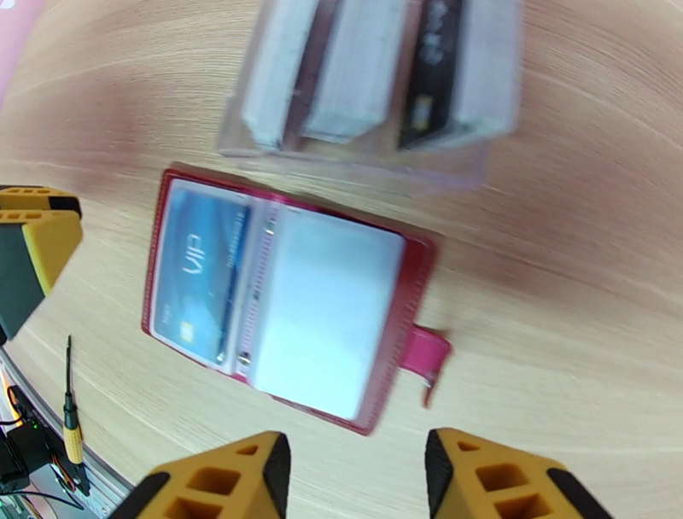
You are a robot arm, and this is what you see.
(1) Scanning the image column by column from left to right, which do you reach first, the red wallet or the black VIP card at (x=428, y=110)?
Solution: the red wallet
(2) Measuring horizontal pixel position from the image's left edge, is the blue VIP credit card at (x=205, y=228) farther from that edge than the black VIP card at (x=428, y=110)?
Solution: no
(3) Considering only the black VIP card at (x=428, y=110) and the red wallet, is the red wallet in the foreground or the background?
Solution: the background
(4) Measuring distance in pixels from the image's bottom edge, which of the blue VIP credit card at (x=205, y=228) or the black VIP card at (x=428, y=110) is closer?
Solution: the blue VIP credit card
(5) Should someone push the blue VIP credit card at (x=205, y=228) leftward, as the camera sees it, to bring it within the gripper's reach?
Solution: no
